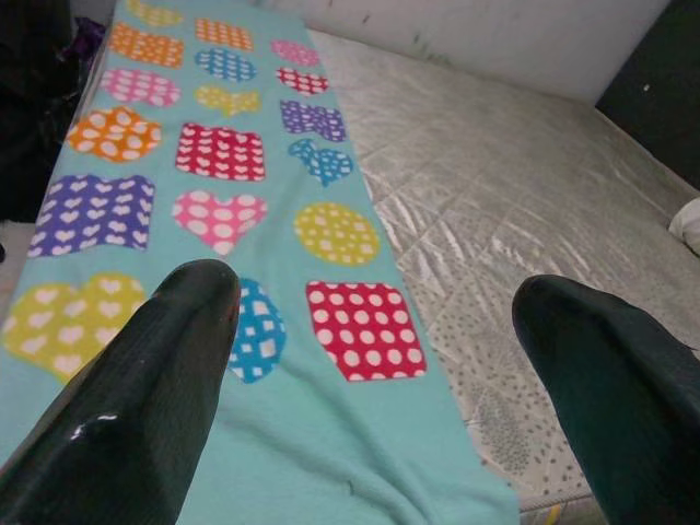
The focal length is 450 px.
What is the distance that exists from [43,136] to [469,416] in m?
0.992

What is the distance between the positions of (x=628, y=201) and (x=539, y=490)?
1004mm

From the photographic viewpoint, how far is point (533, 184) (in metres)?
1.084

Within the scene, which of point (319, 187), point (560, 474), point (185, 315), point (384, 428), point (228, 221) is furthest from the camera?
point (319, 187)

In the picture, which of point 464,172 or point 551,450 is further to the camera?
point 464,172

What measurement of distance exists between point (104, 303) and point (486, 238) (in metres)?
0.626

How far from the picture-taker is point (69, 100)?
947 millimetres

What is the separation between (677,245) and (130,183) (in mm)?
1228

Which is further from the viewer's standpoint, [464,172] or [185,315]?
[464,172]

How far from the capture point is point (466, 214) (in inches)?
34.14

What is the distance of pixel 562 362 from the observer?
8.6 centimetres

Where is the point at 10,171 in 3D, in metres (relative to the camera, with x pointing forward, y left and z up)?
(0.935, 0.733, 0.195)

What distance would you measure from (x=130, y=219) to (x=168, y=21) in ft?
2.260

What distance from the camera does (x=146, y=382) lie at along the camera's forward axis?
0.198 feet

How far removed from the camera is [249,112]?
0.852 meters

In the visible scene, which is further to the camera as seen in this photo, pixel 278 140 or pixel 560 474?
pixel 278 140

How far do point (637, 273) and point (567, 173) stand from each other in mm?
392

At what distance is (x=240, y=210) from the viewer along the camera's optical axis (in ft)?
2.102

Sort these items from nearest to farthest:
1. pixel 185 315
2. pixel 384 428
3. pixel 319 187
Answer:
pixel 185 315, pixel 384 428, pixel 319 187

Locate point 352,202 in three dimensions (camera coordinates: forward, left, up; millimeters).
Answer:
(756, 10, 103)

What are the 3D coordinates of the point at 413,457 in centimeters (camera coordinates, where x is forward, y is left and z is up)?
(45.7, -5.6, -19.8)

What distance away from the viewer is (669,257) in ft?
3.475

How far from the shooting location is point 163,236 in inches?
21.85
